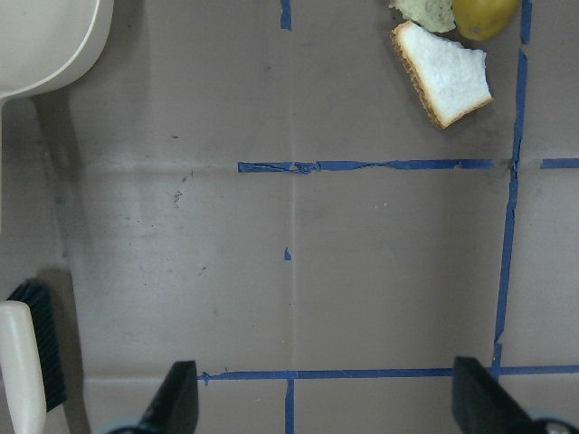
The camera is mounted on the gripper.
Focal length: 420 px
Does the yellow-green fruit @ (481, 18) have to move left or right to be centred horizontally in the picture?
left
Should the brush handle @ (19, 350) go left or right, in this view, to end up in line with the gripper?
right
The bread slice @ (445, 70) is where the brush handle @ (19, 350) has to end up. Which way does it move, left or right?
right
The yellow-green fruit @ (481, 18) doesn't move. Which direction in the frame, up or down, does the brush handle @ (19, 350) have to travel to reach it?
up
